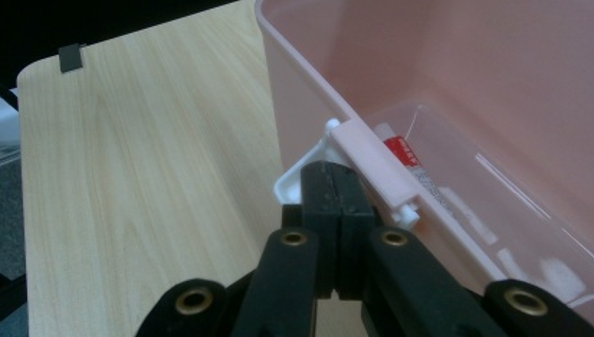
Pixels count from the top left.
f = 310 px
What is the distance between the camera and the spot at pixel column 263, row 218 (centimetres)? 22.2 cm
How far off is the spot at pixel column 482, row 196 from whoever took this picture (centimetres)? 22.6 cm
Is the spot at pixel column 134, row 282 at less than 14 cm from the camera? no
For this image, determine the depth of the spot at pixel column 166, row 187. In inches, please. 9.3 in
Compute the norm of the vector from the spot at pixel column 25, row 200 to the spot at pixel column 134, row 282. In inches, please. 4.6 in
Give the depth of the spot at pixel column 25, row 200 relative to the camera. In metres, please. 0.234 m
